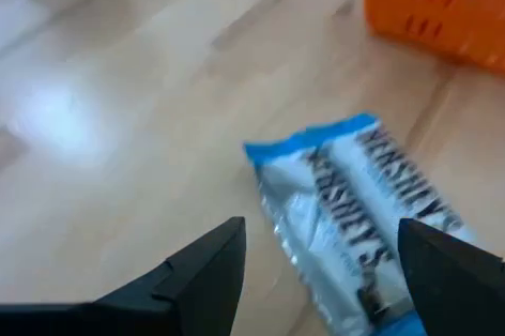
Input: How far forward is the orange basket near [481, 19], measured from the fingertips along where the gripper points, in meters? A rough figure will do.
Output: ~0.06m
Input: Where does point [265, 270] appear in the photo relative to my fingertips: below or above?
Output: Below
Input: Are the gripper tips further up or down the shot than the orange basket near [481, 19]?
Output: Down
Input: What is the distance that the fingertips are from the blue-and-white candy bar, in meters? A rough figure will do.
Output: ~0.02m
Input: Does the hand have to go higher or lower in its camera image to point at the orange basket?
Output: Up
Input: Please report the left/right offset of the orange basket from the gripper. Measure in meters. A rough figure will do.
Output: 0.07m right
